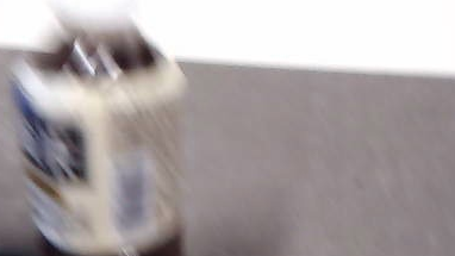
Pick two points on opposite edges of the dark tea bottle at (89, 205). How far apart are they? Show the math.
Real span ≈ 5.9 cm
Endpoints: (31, 205), (179, 205)
Span in pixels = 179 − 31 = 148 px
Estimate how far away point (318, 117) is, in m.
0.570
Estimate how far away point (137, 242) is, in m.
0.220
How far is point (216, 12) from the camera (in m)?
0.677
